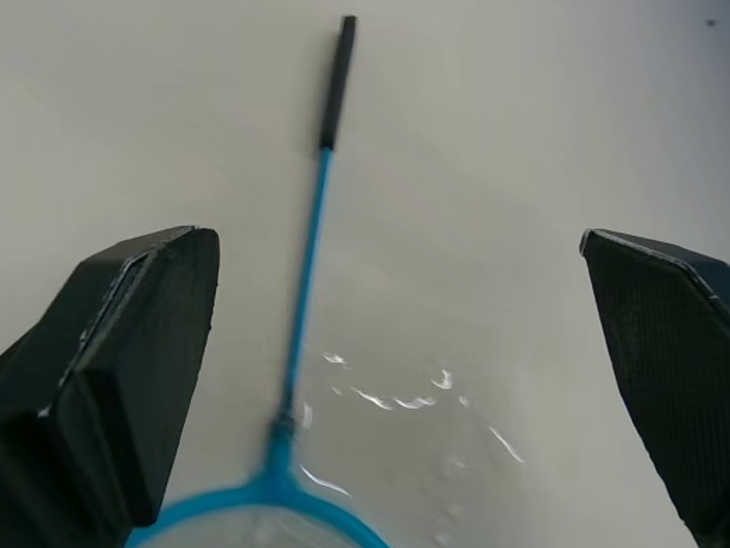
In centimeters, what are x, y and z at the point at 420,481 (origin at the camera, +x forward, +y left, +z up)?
(12.8, -1.3, -4.8)

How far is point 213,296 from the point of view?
0.100m

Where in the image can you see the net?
(279,460)

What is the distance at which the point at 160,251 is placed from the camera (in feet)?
0.247

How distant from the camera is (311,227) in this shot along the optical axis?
142mm

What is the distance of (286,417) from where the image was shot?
128 millimetres

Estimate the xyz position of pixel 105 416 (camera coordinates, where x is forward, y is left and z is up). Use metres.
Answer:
(0.062, 0.029, -0.016)

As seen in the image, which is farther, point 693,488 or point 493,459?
point 493,459

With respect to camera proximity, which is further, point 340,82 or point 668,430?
point 340,82

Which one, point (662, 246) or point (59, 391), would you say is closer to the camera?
point (59, 391)

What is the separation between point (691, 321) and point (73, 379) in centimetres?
7.3

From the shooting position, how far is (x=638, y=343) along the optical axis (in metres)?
0.082

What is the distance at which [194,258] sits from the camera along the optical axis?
8.7 cm

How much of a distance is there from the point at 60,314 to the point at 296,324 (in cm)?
7.4

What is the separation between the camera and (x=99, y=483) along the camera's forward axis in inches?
2.48

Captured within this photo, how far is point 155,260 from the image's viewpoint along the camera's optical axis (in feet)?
0.242

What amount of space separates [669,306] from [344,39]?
0.398 feet

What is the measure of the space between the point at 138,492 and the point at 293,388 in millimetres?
62
